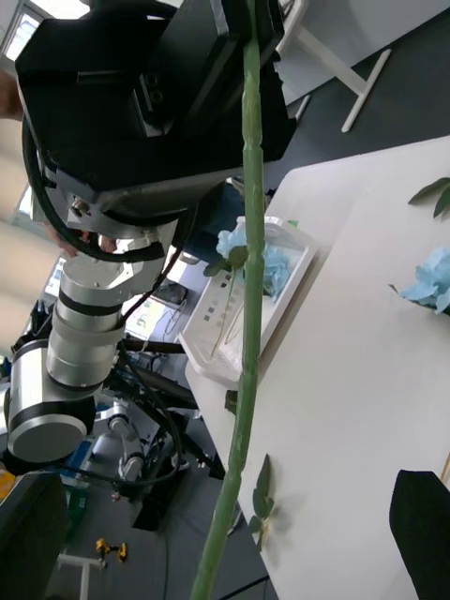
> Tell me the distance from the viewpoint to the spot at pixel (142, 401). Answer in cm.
Around 122 cm
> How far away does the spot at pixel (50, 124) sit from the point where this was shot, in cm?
Around 14 cm
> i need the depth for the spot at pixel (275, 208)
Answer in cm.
Around 109 cm
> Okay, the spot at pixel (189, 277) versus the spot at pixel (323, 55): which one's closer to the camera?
The spot at pixel (323, 55)
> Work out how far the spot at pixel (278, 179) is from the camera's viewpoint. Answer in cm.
Around 302 cm
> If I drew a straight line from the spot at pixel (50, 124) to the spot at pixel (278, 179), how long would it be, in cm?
Around 308 cm
